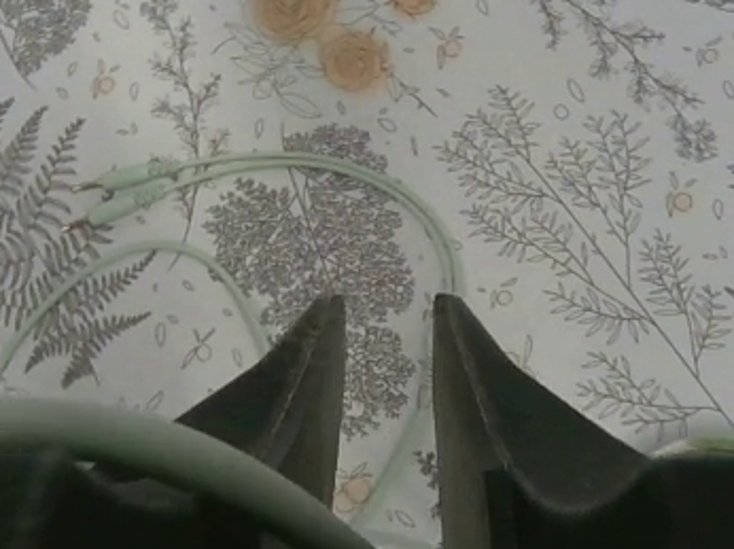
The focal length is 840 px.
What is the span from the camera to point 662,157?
33.9cm

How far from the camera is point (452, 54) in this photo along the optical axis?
0.358 meters

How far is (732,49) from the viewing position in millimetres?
340

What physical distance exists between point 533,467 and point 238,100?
1.044ft

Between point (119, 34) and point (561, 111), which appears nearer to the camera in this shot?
point (561, 111)

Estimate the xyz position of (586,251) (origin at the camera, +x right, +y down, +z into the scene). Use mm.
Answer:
(90, -10, 340)

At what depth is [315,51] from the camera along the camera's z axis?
0.367 meters

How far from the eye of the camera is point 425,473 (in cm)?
34.1

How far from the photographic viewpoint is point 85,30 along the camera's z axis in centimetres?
38.6

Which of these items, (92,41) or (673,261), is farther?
(92,41)

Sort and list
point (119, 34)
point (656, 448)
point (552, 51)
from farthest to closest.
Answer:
point (119, 34) > point (552, 51) > point (656, 448)

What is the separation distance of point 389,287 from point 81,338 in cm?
13.7

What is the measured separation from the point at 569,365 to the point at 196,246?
166mm

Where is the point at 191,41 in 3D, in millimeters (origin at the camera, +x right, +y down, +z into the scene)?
(-80, -107, 377)

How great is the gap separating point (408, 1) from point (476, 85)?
0.050 meters

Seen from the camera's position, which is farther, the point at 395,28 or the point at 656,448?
the point at 395,28

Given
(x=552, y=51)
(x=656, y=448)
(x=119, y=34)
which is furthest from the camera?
(x=119, y=34)

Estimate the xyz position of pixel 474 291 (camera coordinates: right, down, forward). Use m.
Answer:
(0.045, 0.007, 0.346)

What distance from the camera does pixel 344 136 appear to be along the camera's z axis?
0.361m

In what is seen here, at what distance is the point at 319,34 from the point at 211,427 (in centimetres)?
30.5

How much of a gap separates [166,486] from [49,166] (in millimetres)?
343

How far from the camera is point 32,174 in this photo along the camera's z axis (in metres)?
0.382

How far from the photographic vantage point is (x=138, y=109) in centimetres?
37.7
